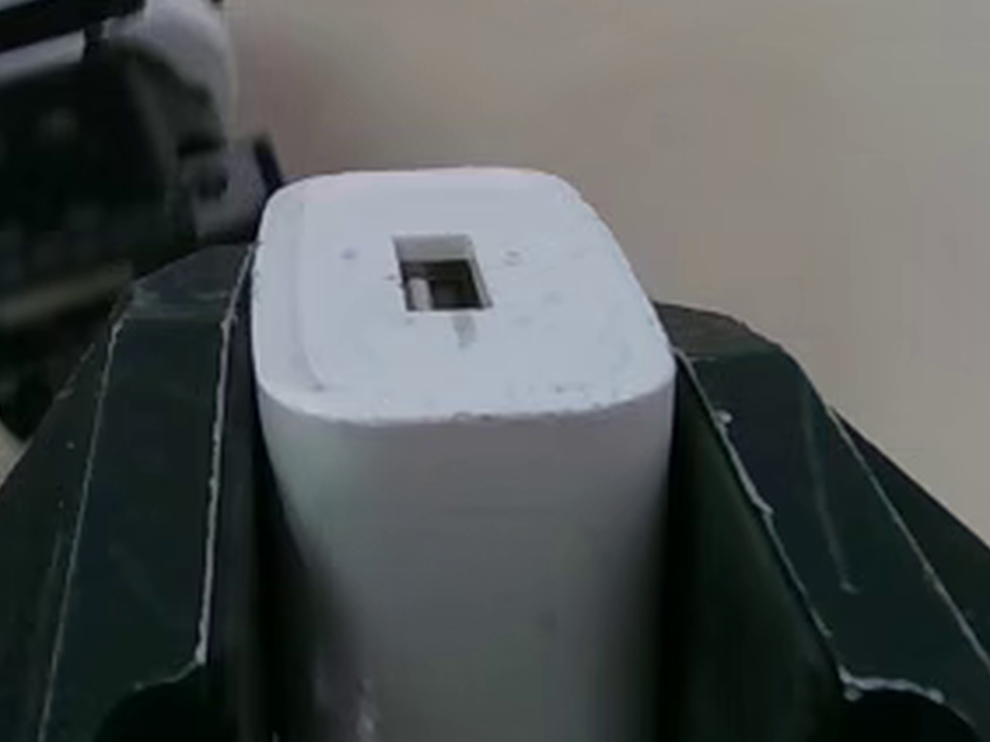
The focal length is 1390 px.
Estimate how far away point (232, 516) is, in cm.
6.4
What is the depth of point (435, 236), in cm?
8.0
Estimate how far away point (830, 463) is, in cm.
6.8
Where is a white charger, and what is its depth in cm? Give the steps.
Location: (456, 390)
Edge pixels: (292, 565), (659, 565)
Size in the image = 659 - 292 = 367 px
Physical size ~ 1.9 cm
Distance = focal length * physical size / size in the image = 1390 * 1.9 / 367 = 7.2 cm
